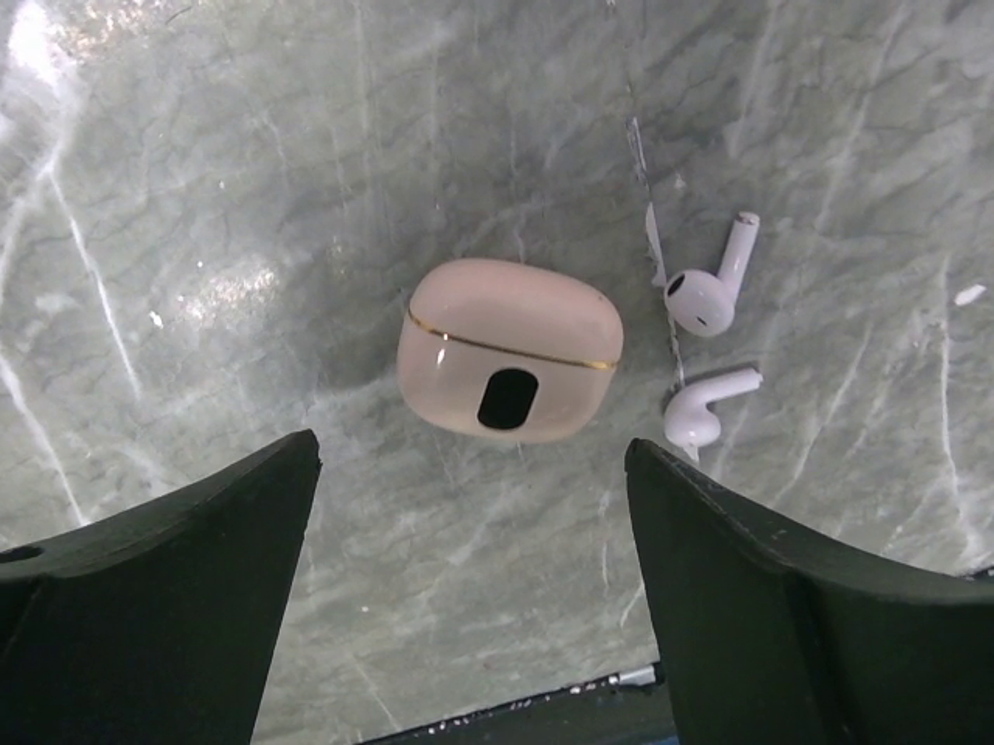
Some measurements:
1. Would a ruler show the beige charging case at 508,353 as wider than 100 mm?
no
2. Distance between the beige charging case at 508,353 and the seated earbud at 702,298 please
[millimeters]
52
